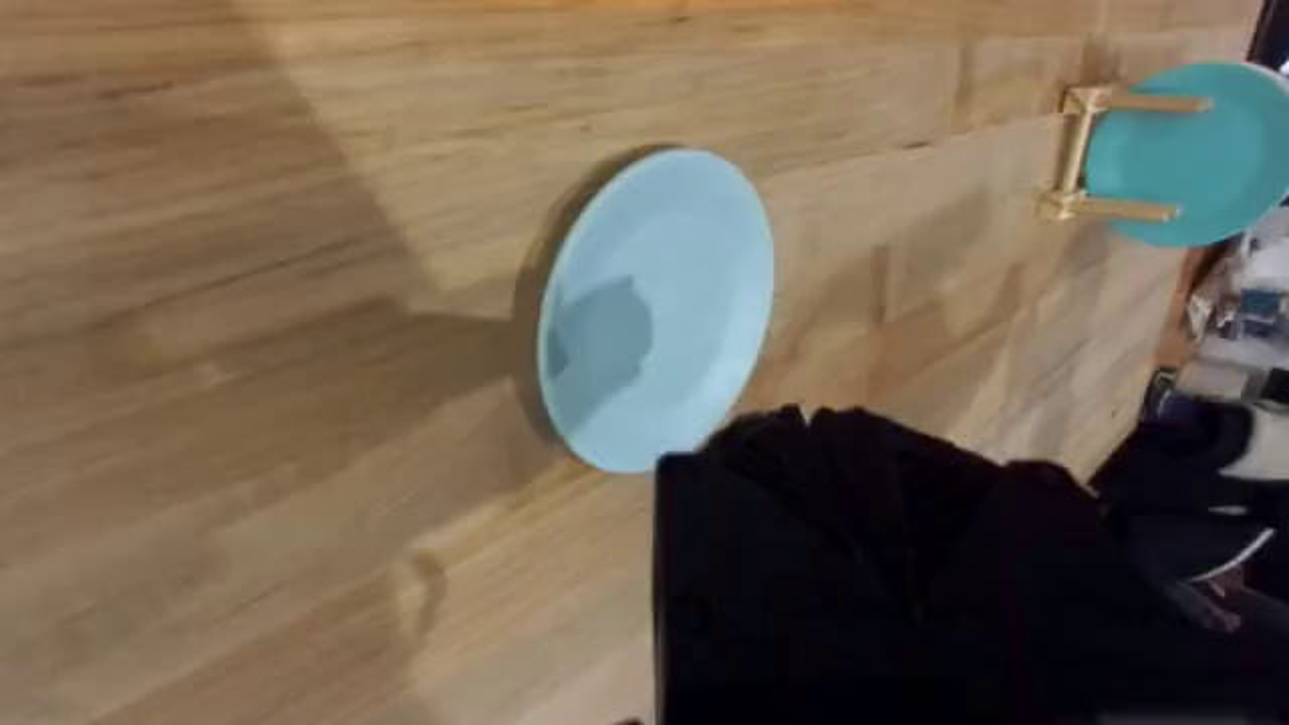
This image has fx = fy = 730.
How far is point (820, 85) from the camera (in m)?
0.291
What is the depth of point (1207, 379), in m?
1.935
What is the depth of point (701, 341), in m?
0.279
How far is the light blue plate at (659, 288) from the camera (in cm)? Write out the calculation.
True span ≈ 11.3 cm
Opposite edges: (603, 467), (707, 154)
Apparent span = √((707 − 603)² + (467 − 154)²) = 330 px
Depth = focal length × true span / apparent span = 730 × 11.3 / 330 = 25.0 cm
